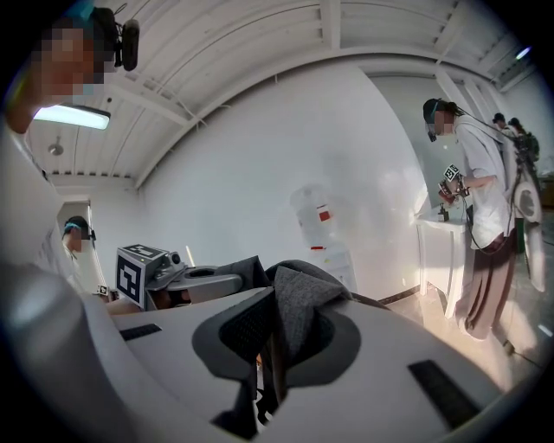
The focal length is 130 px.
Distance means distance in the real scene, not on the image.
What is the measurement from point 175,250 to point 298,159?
208.2 cm

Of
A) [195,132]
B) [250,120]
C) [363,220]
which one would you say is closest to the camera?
[363,220]

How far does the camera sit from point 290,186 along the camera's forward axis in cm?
113.3

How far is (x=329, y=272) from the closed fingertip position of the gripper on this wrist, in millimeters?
828

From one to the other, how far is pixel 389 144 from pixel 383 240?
2.850 feet

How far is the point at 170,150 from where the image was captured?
4.933ft

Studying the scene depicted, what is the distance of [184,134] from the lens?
141.0 centimetres

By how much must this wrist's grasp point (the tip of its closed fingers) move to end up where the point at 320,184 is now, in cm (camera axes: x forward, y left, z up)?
(78.2, -30.1, 31.2)

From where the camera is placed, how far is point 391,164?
87.9 centimetres

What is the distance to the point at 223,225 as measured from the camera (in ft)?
4.452

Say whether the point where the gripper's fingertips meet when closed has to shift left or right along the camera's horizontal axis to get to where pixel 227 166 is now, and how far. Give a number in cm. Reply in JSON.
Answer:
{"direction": "left", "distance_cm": 55.3}

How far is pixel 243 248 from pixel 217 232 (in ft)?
1.211

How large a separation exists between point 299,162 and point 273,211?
1.666ft

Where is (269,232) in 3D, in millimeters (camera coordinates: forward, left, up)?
(1225, 94, -107)

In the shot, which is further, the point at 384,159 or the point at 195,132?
the point at 195,132

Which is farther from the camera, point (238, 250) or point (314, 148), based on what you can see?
point (238, 250)

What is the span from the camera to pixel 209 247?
1.443 m

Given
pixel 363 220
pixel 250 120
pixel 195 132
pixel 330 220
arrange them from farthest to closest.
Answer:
pixel 195 132 → pixel 250 120 → pixel 363 220 → pixel 330 220

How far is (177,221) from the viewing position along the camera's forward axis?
5.130ft

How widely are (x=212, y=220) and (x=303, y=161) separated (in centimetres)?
114.8

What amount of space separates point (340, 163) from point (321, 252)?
29.97 inches

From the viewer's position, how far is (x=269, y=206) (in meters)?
1.200

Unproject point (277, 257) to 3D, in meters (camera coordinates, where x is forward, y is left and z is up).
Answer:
(1.229, 0.020, -0.352)

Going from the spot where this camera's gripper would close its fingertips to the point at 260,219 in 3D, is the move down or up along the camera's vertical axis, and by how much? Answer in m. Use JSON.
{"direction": "up", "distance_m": 0.069}

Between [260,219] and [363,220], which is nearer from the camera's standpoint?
[363,220]

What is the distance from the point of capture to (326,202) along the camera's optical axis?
0.865 meters

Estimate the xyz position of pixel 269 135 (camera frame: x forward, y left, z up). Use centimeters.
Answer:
(113.5, 9.6, 83.5)
